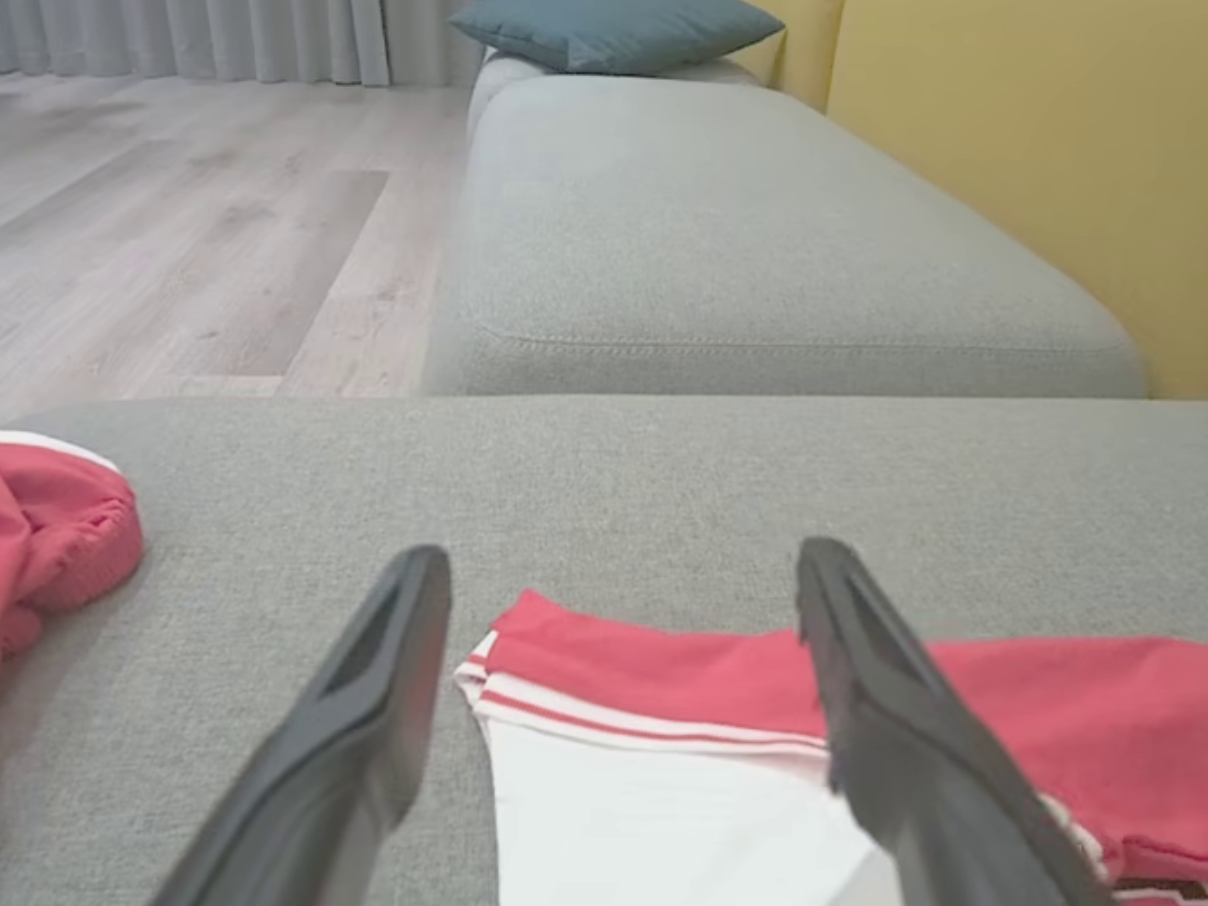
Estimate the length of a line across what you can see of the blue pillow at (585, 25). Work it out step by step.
True size ~ 64.7 cm
Opposite edges: (454, 25), (782, 25)
Size in the image = 782 - 454 = 328 px
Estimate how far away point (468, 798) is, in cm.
24.0
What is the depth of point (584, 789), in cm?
23.1
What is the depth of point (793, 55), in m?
1.680
